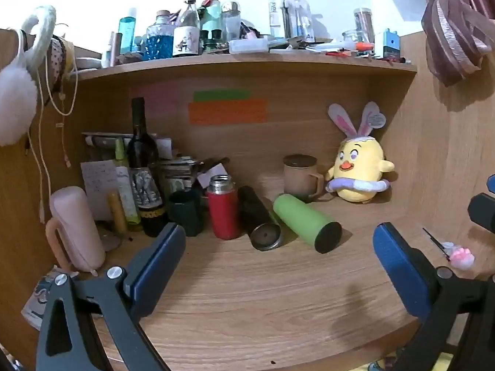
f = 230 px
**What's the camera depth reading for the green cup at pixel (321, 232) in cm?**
37.6cm, roughly.

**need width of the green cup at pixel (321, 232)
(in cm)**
I'd say 5.7cm.

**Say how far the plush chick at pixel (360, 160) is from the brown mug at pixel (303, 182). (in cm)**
I get 15.7cm.

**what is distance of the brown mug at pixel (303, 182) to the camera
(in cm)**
57.6cm or so.

